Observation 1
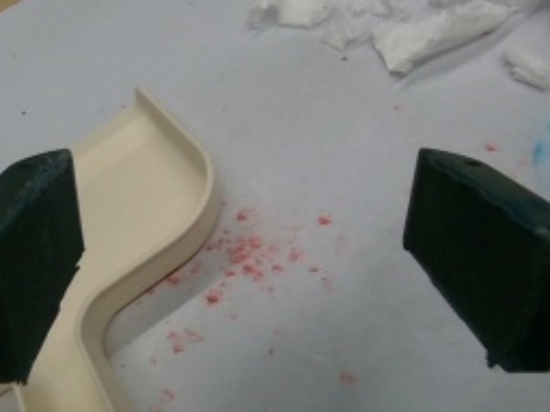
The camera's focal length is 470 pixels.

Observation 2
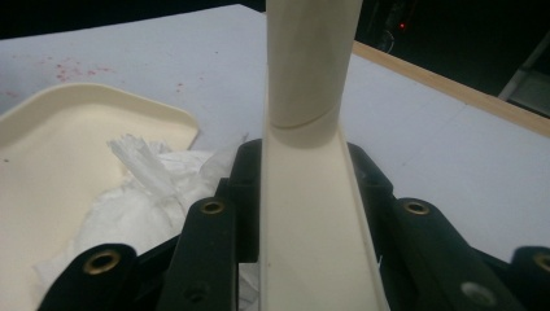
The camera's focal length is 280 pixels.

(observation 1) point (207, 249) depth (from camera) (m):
0.177
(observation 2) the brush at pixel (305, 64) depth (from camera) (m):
0.077
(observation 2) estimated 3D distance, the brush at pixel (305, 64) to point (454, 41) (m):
1.678
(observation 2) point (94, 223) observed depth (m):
0.126
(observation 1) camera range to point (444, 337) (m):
0.145
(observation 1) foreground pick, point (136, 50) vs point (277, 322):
point (277, 322)
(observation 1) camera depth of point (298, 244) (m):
0.172
